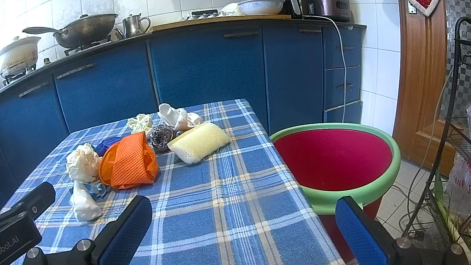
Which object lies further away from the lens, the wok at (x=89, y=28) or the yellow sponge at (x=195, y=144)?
The wok
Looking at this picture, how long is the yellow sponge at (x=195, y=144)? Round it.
8 cm
